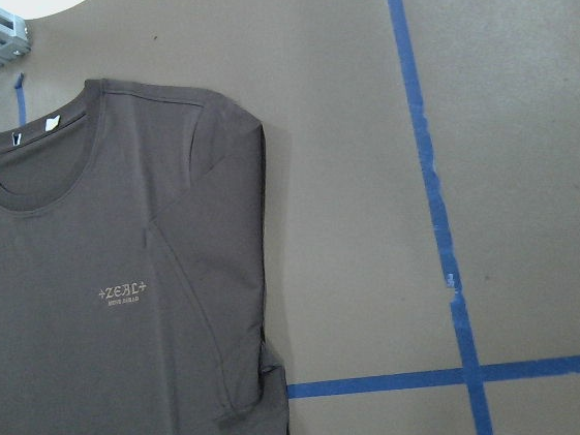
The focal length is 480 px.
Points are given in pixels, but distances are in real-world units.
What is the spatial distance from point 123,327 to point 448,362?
0.272 m

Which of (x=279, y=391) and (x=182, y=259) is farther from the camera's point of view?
(x=182, y=259)

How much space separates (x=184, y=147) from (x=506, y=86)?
0.838 feet

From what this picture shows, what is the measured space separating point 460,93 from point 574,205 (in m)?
0.101

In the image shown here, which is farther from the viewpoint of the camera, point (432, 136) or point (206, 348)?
point (206, 348)

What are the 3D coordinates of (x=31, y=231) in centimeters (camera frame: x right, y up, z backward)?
(-26.2, -1.5, -48.5)

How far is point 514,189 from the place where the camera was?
0.982 feet

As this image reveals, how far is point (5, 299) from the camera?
490 millimetres

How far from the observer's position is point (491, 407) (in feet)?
0.951

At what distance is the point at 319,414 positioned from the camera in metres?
0.335

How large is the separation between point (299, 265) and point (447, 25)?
19.8cm

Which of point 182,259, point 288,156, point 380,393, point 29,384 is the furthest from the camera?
point 29,384

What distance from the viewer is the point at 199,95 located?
0.414 metres

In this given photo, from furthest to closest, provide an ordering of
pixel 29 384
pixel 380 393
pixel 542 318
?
pixel 29 384 → pixel 380 393 → pixel 542 318

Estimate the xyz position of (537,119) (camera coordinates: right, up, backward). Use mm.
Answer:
(155, 61, -299)

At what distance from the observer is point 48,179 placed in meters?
0.484

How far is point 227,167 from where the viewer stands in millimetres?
388

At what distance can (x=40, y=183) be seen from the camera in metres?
0.488

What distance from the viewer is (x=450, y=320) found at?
30.6cm

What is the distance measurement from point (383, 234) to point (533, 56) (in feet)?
0.487

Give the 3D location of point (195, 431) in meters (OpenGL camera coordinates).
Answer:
(-0.074, -0.167, -0.373)

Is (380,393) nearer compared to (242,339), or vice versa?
(380,393)

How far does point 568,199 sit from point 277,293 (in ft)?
0.667
